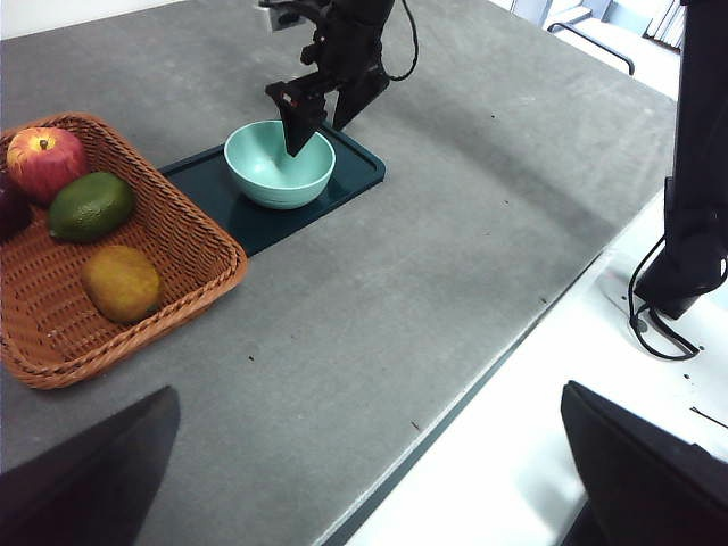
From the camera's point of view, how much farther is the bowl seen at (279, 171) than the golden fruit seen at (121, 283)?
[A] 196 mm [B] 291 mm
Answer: [A]
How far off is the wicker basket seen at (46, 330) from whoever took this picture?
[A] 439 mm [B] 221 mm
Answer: [A]
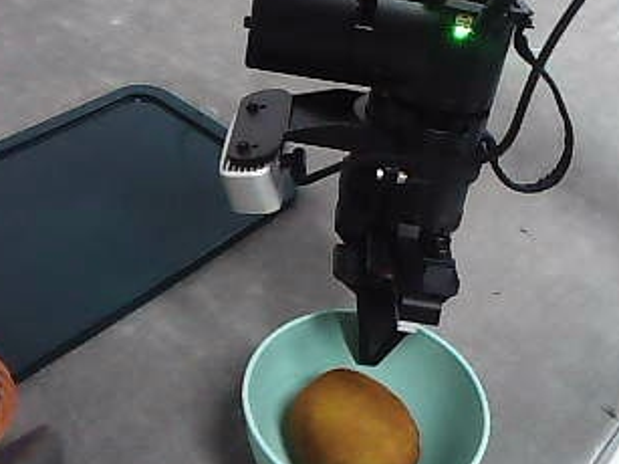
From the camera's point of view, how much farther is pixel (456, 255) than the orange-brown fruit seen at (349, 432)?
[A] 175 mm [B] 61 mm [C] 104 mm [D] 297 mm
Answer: [A]
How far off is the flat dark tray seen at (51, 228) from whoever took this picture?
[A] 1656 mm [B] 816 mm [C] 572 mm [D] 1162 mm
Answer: [C]
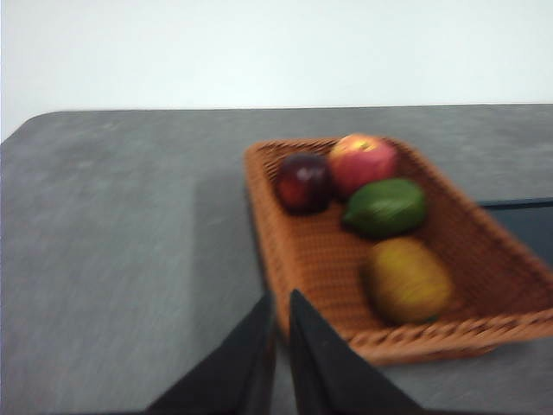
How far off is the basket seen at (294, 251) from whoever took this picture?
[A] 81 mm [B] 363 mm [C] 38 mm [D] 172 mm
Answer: [B]
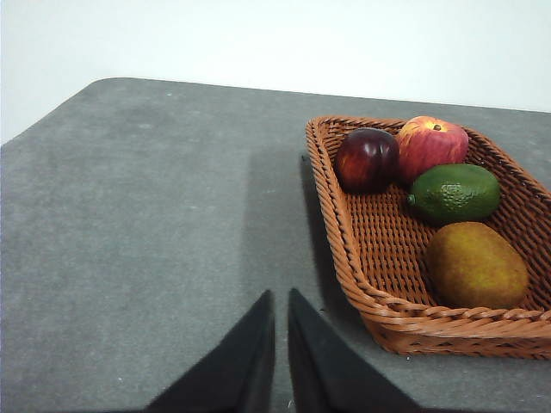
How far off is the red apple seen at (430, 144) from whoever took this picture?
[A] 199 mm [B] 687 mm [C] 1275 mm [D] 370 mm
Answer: [D]
